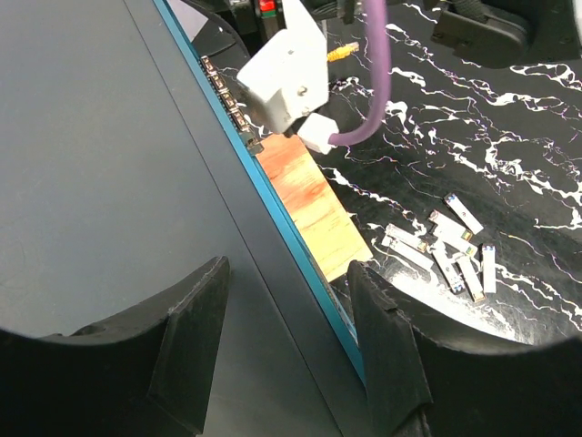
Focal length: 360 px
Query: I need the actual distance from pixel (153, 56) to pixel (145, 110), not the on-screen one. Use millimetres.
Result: roughly 33 mm
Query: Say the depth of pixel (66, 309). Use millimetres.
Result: roughly 177 mm
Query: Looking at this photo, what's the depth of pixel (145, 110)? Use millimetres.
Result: roughly 190 mm
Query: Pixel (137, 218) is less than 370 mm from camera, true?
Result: yep
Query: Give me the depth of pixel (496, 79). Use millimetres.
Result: roughly 474 mm
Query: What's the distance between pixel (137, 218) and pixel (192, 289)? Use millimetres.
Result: roughly 89 mm
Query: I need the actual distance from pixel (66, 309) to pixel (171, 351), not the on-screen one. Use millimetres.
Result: roughly 129 mm
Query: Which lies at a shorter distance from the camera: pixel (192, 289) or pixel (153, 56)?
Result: pixel (192, 289)
